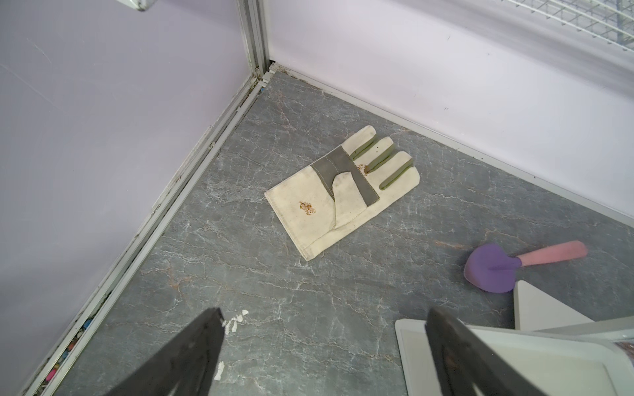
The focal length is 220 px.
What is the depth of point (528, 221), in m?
0.41
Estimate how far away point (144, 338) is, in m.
0.29
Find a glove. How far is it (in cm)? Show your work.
Pixel: (344, 188)
Edges: (285, 227), (401, 151)
Size in the image = √((401 - 285)² + (227 - 151)²) = 139 px
Physical size ≈ 25.2 cm
Depth = focal length · physical size / size in the image = 220 · 25.2 / 139 = 39.9 cm
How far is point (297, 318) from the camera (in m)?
0.32
